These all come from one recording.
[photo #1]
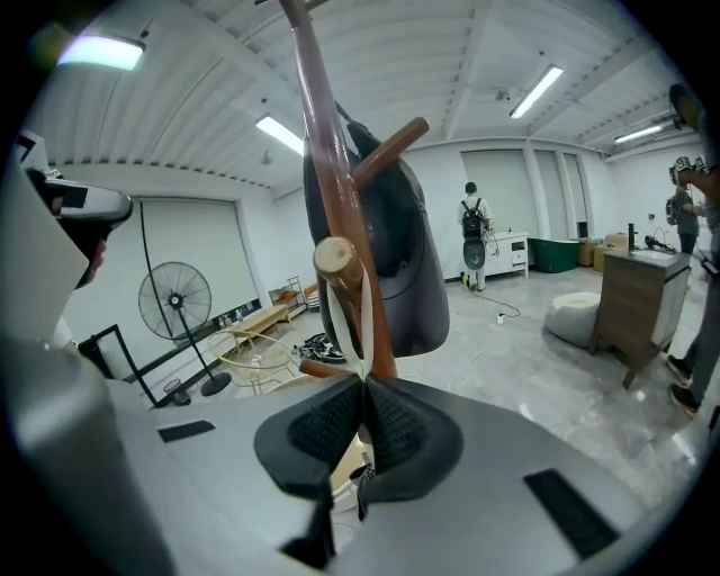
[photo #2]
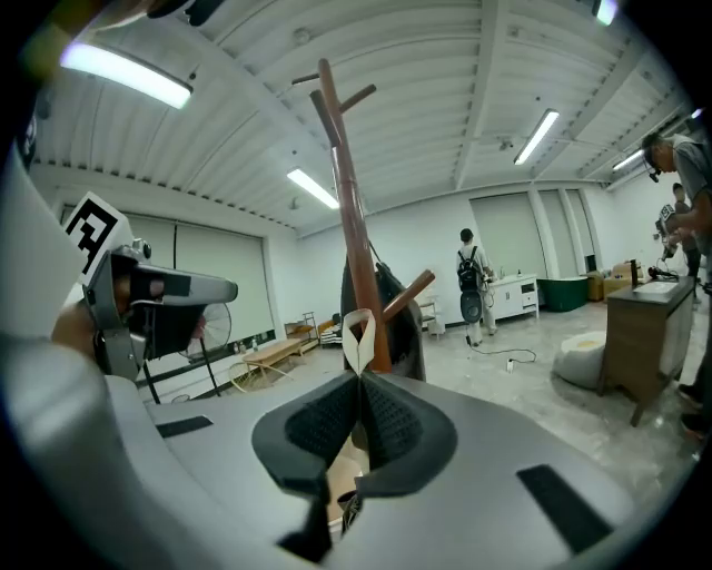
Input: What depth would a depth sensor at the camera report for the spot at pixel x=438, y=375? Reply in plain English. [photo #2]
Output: 201 centimetres from the camera.
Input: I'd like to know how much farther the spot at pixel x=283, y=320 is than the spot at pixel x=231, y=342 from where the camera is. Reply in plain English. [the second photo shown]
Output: by 109 centimetres
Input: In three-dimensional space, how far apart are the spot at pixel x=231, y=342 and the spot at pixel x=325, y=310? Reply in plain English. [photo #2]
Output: ~265 centimetres
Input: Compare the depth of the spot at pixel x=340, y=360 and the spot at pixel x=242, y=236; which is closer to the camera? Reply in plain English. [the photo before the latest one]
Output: It's the spot at pixel x=340, y=360.
